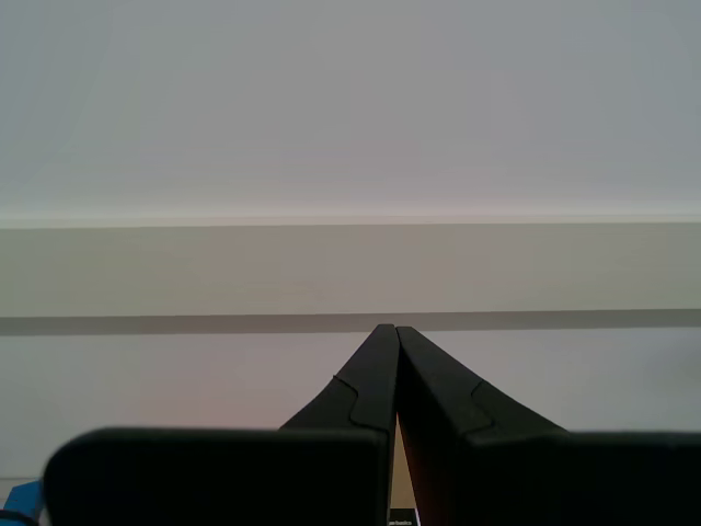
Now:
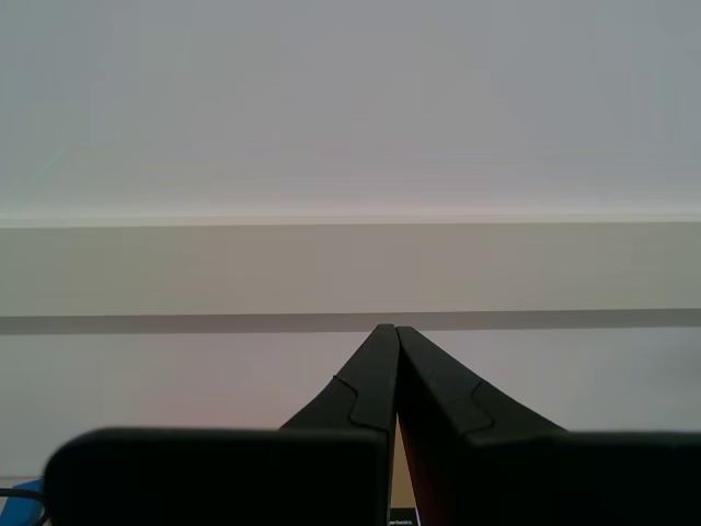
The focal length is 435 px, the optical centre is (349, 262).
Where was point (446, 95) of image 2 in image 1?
[400, 14]
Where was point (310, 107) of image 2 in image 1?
[262, 39]
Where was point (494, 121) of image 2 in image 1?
[451, 37]
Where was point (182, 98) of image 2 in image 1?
[129, 39]
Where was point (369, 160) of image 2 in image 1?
[329, 90]
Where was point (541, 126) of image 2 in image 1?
[500, 39]
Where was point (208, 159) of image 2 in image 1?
[165, 103]
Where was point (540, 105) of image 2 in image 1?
[497, 17]
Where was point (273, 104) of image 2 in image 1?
[224, 39]
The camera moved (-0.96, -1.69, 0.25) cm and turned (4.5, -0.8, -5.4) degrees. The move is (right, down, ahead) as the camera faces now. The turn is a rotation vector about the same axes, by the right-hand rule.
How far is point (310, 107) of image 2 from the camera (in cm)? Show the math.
In image 1: (262, 39)
Lens distortion: small
With the camera's turn undone = (262, 39) rotated by (-4.5, 0.8, 5.4) degrees = (290, 74)
Parallax in y = 74 − 107 = -33 px
Pixels from centre = 74 − 262 = -188 px
Depth = (focal length × move down − pixels from centre × move ahead) / parallax = (435 × (-1.69) − (-188) × 0.25) / (-33) = (-735.15 − (-47)) / (-33) = -688.15 / (-33) = 20.9 cm
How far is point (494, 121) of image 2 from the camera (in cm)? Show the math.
In image 1: (451, 37)
Lens distortion: small
With the camera's turn undone = (451, 37) rotated by (-4.5, 0.8, 5.4) degrees = (472, 88)
Parallax in y = 88 − 121 = -33 px
Pixels from centre = 88 − 262 = -174 px
Depth = (focal length × move down − pixels from centre × move ahead) / parallax = (435 × (-1.69) − (-174) × 0.25) / (-33) = (-735.15 − (-43.5)) / (-33) = -691.65 / (-33) = 21.0 cm
